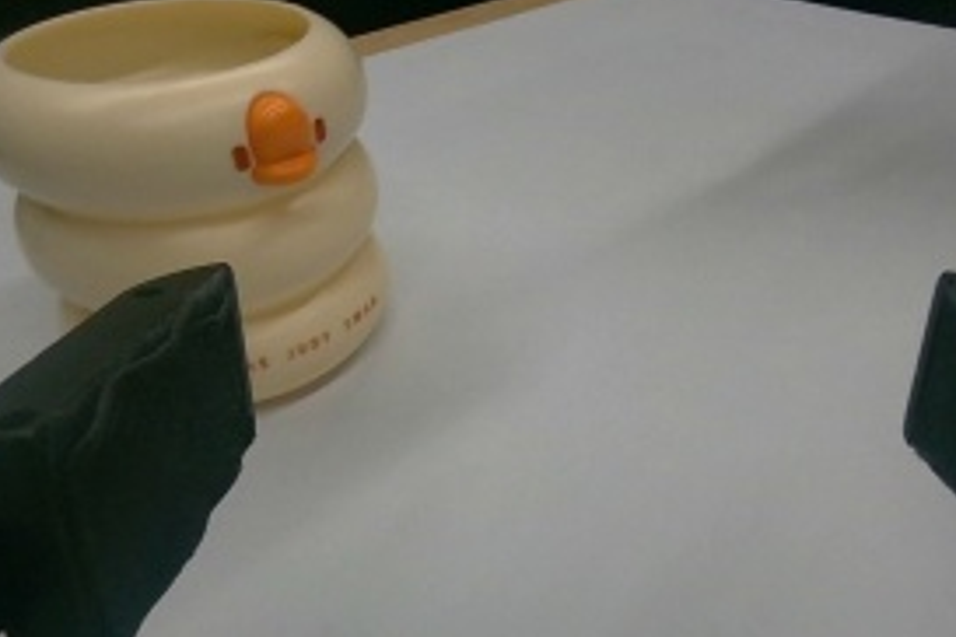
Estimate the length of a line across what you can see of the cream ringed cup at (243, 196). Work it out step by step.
Real size ≈ 9.5 cm
Endpoints: (15, 221), (374, 182)
Size in the image = √((374 - 15)² + (221 - 182)²) = 361 px
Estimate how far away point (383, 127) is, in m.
0.400
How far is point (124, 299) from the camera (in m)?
0.086
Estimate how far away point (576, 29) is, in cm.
54.9
